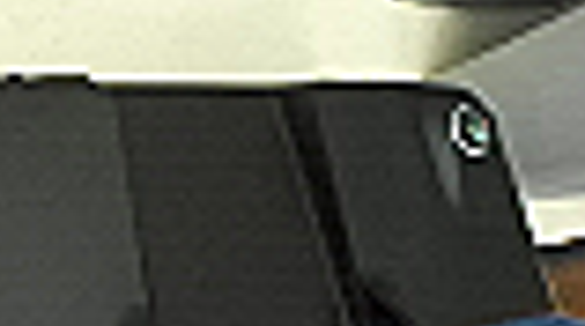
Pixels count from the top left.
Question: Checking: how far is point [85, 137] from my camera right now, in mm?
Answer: 493

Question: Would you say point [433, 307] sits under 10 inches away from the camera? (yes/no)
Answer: No

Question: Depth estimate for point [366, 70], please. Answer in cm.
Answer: 104.2

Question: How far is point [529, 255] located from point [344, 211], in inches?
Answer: 9.1

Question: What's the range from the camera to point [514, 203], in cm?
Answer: 72.2

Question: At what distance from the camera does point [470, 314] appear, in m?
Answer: 0.638

